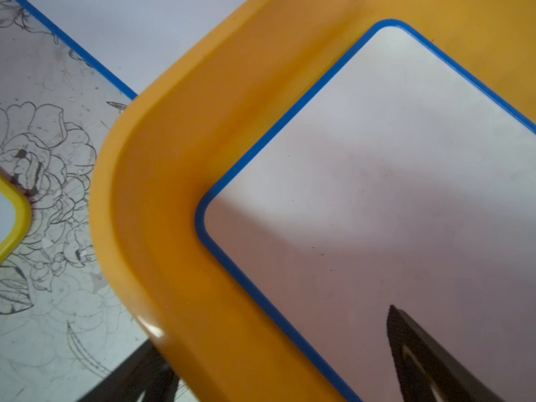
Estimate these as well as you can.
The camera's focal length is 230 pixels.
Question: Which way in the onboard image, up or down, gets the tool pointing at the thin blue-rimmed white whiteboard near 404,196?
Answer: up

Question: What's the camera depth reading for the thin blue-rimmed white whiteboard near 404,196 in cm? Just the number.
Answer: 16.1

Question: Should the jaws be shifted right to match up with the thin blue-rimmed white whiteboard near 404,196?
Answer: yes

